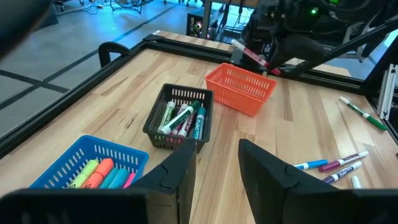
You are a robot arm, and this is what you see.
Q: How far away is the black bin at pixel (181, 118) from the hand's fingertips (metres)? Reply in plain English.
A: It measures 0.294 m.
